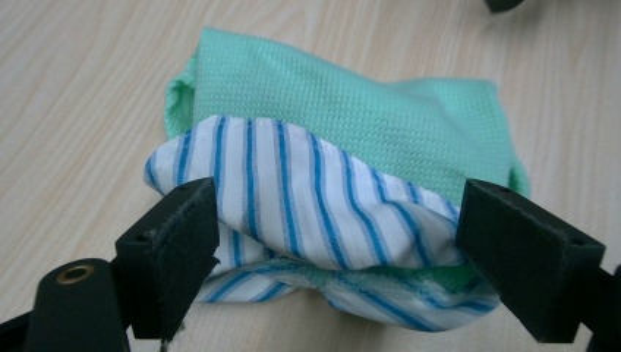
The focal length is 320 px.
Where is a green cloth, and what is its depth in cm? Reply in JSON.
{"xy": [421, 128], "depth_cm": 13.5}
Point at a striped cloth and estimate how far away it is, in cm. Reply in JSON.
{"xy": [333, 229], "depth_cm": 11.0}
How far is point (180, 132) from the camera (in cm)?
16.4
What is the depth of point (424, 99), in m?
0.147
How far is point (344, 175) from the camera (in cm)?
12.8
